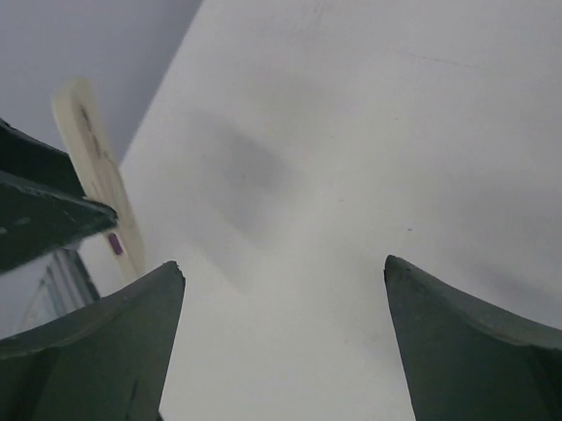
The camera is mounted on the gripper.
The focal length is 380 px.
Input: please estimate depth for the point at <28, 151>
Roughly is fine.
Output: 11 inches
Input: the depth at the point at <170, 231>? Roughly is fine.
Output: 19 inches
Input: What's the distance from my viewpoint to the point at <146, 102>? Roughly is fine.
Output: 28 inches
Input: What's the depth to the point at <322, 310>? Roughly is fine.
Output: 13 inches
